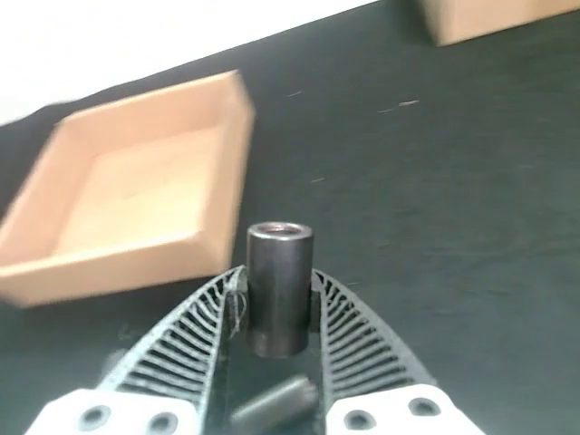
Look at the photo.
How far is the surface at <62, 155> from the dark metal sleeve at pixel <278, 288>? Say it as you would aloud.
thirty-three centimetres

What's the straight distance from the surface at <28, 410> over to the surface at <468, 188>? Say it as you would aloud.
thirty centimetres

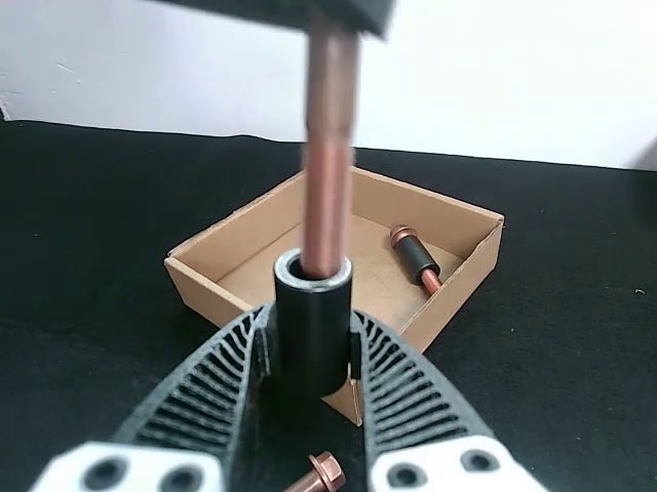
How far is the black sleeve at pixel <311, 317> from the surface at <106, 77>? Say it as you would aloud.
fifty-nine centimetres

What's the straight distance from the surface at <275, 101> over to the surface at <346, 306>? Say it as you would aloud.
forty-six centimetres

